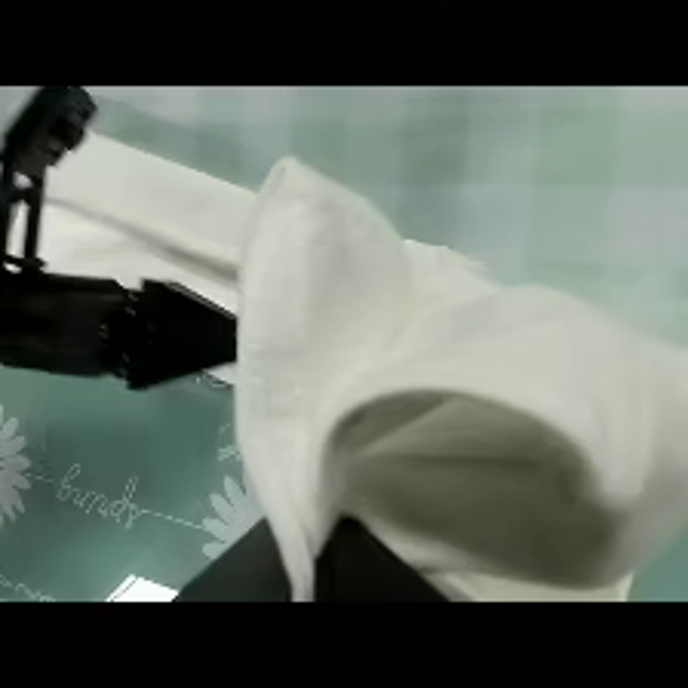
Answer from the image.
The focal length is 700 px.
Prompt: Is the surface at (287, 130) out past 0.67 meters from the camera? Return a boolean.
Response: False

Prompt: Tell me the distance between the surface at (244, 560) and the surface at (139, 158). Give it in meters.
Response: 0.433 meters

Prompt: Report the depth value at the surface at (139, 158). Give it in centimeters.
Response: 51.5 centimeters

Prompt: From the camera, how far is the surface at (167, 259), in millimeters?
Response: 512 millimeters

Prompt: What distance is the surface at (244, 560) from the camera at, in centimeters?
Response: 14.6 centimeters

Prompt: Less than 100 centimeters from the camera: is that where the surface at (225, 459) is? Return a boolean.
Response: True

